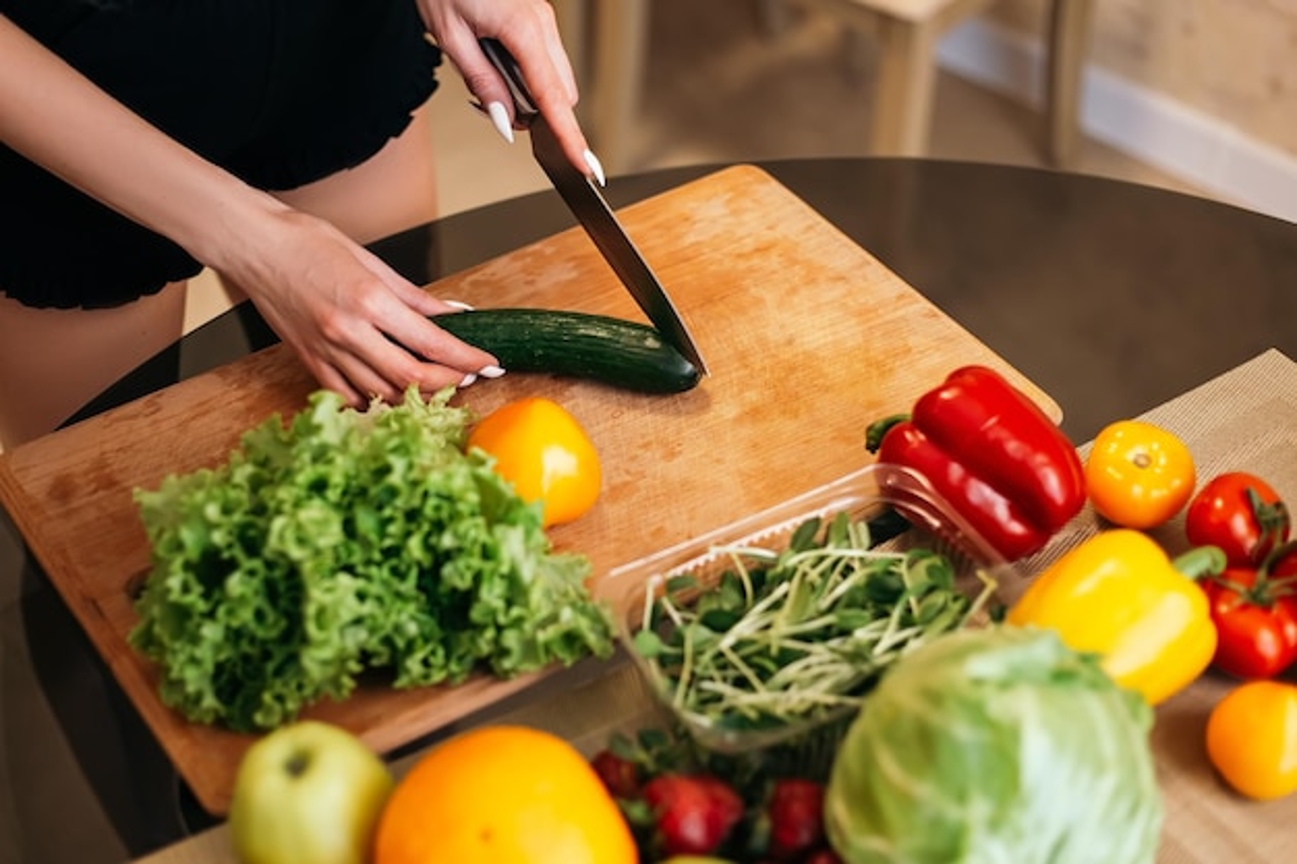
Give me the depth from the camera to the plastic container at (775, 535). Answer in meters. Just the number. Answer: 1.193
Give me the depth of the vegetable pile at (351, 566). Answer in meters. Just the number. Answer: 1.108
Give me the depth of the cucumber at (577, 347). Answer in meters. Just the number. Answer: 1.289
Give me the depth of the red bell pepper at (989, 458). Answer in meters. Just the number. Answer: 1.198
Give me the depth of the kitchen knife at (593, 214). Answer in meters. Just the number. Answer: 1.319
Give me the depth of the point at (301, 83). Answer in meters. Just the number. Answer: 1.402
